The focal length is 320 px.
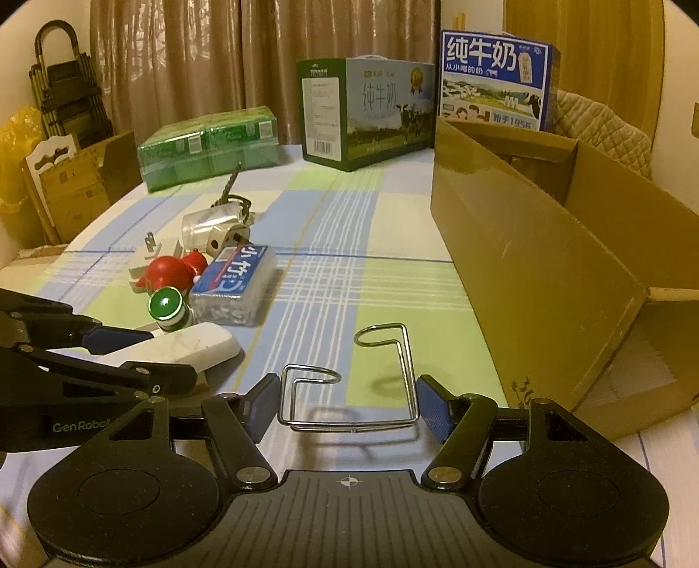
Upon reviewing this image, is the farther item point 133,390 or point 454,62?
point 454,62

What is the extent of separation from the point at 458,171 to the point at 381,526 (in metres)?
0.296

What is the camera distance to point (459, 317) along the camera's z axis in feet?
0.859

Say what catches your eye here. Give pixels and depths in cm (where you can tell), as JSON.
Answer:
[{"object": "open cardboard box", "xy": [546, 245], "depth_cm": 13.9}, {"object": "checked tablecloth", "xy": [323, 271], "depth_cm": 31.5}, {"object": "green wrapped pack", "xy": [210, 144], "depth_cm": 50.0}, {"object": "bent wire holder", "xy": [353, 427]}]

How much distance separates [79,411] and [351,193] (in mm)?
439

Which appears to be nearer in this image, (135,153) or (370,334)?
(370,334)

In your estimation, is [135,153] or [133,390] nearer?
[133,390]

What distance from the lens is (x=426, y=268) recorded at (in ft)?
1.042

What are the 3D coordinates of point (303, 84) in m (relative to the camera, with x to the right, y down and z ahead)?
(-0.080, -0.385, 0.483)

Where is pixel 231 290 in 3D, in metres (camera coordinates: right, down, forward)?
(-0.092, -0.009, 0.246)

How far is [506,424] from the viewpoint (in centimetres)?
8.1

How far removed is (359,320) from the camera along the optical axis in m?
0.263

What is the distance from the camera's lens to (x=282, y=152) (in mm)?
649

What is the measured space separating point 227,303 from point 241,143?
1.336ft

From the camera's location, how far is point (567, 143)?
0.323 meters

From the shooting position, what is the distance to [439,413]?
103 millimetres

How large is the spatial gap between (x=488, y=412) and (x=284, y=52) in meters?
1.577

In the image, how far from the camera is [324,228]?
1.252 ft
